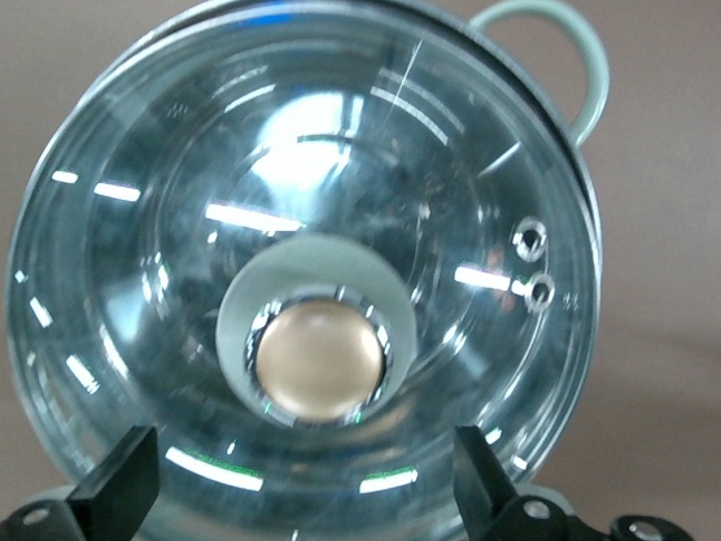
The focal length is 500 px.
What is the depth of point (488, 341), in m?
0.240
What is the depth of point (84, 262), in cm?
22.2
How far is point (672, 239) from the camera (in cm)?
36.2
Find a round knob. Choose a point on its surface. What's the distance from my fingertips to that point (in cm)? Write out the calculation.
Where the fingertips would meet: pixel (307, 437), depth: about 16.4 cm
Round knob: pixel (317, 360), depth: about 15.2 cm
Ahead = object depth - fingertip depth = 15.2 - 16.4 = -1.2 cm
Right of the fingertips: about 0.4 cm
Down from the fingertips: about -2.8 cm
Distance = sqrt(ahead^2 + right^2 + down^2) = sqrt((-1.2)^2 + 0.4^2 + (-2.8)^2) = 3.1 cm
